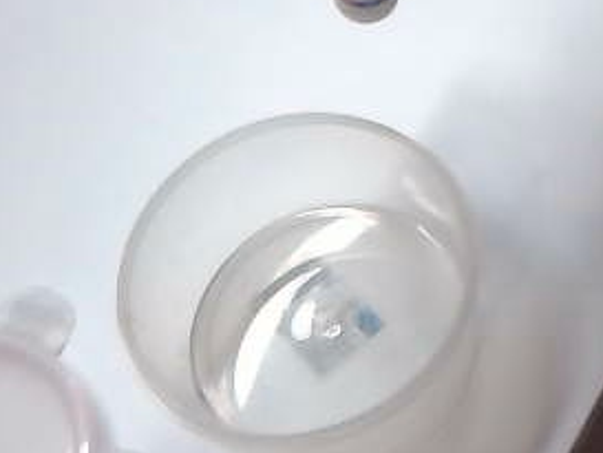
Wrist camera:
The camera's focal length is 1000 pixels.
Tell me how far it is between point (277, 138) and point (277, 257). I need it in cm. 6.9
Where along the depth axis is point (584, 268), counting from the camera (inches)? 18.7
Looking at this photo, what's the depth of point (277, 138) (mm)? 478
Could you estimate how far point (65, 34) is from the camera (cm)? 62.2
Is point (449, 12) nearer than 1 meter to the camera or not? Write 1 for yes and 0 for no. 1
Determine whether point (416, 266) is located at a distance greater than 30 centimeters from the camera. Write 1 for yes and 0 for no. 1
